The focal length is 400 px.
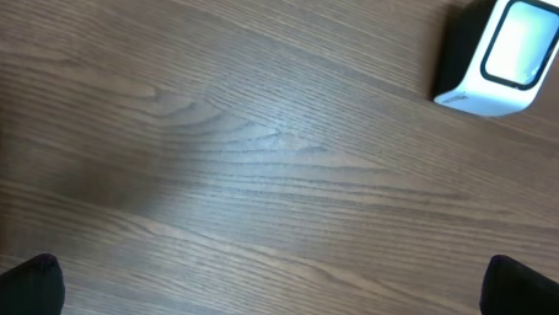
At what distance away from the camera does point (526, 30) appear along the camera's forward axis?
1.281ft

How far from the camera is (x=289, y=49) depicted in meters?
0.41

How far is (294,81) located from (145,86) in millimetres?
150

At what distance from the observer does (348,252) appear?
443 millimetres

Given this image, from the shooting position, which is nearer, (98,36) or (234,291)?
(98,36)

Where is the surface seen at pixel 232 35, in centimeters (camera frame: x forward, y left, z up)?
(39.7, 4.8, 12.4)

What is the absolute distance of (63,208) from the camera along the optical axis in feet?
1.20

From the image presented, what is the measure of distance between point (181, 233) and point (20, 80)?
20.5 centimetres

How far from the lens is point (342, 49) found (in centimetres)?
42.8

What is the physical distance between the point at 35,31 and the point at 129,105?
0.11 metres

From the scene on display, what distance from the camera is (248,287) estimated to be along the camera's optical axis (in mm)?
416

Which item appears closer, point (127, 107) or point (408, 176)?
point (127, 107)

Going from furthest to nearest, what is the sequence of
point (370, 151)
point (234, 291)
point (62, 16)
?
point (370, 151) > point (234, 291) > point (62, 16)

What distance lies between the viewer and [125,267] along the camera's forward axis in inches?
15.08

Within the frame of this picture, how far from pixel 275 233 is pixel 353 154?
119 millimetres

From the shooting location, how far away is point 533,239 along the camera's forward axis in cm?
50.7

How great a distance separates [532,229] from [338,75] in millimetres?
316

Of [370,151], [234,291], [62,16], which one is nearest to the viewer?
[62,16]

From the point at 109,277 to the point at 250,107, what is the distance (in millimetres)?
213

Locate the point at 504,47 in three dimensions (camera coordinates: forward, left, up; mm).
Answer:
(393, -222, 109)

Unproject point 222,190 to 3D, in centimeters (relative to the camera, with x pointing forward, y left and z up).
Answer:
(40.3, 5.7, -3.2)

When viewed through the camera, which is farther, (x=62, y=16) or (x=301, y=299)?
(x=301, y=299)

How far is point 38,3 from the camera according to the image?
35.0 cm
